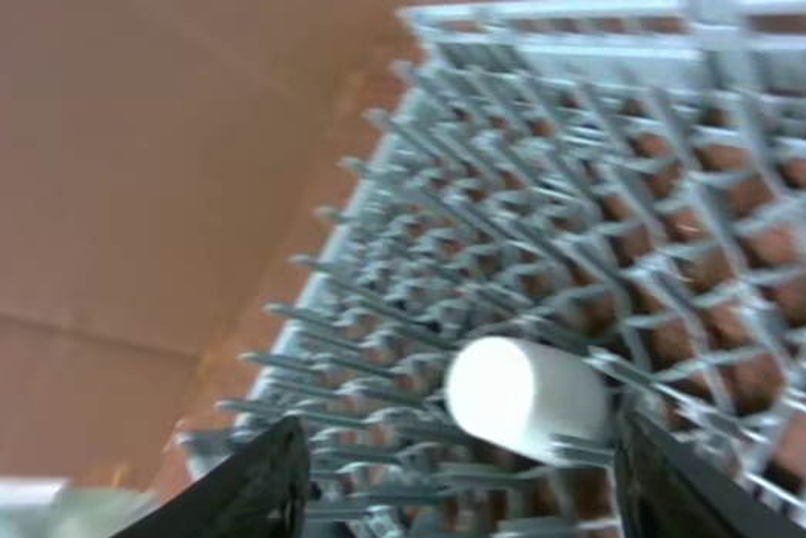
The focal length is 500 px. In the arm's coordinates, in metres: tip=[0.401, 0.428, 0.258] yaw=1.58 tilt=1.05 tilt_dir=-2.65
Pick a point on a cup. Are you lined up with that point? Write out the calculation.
Cup: pixel (521, 396)
Spot straight below the gripper: (743, 497)
Gap right in the picture ≈ -0.080 m
Gap up in the picture ≈ 0.050 m
Picture right, in the arm's axes = (cos(yaw), sin(yaw)) = (cos(1.58), sin(1.58)) = (-0.009, 1.000)
Picture up, in the arm's axes = (-sin(yaw), cos(yaw)) = (-1.000, -0.009)
Move = gap right · picture right + gap up · picture up = -0.080 · (-0.009, 1.000) + 0.050 · (-1.000, -0.009) = (-0.049, -0.080) m
New position = tip + move = (0.401, 0.428) + (-0.049, -0.080) = (0.352, 0.348) m
Distance to move = √((-0.049)² + (-0.080)²) = 0.094 m
Lined up (within 0.02 m)? 0.094 ≥ 0.02, so no
